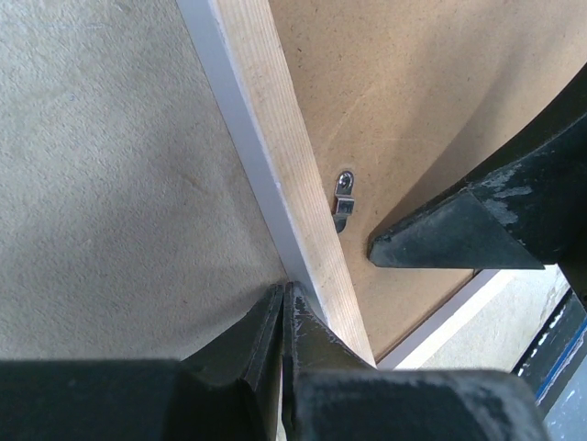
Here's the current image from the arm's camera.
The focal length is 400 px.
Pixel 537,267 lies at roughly 159 millimetres from the camera.
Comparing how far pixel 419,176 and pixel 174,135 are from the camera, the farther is pixel 419,176.
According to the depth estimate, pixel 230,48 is 97 millimetres from the camera.
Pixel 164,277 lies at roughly 126 millimetres from the camera.
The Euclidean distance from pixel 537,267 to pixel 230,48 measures 145 millimetres.
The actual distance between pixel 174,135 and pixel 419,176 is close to 103 millimetres.
